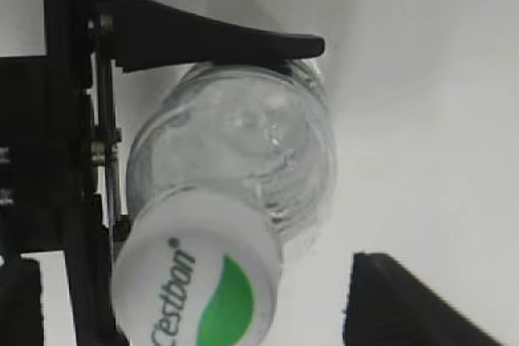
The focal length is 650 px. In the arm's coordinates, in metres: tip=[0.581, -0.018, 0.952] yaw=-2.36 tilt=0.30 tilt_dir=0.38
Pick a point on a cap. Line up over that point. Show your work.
Cap: pixel (195, 294)
Going straight down, the gripper lands at: (201, 294)
Gap right in the picture ≈ -0.001 m
Gap up in the picture ≈ 0.000 m
Picture right, in the arm's axes = (cos(yaw), sin(yaw)) = (cos(-2.36), sin(-2.36)) = (-0.710, -0.704)
Picture up, in the arm's axes = (-sin(yaw), cos(yaw)) = (0.704, -0.710)
Move = gap right * picture right + gap up * picture up = -0.001 * (-0.710, -0.704) + 0.000 * (0.704, -0.710) = (0.001, 0.001) m
New position = tip + move = (0.581, -0.018) + (0.001, 0.001) = (0.582, -0.017) m
Length of the move = sqrt(0.001^2 + 0.001^2) = 0.001 m
Lined up before moving (within 0.02 m)? 0.001 < 0.02, so yes
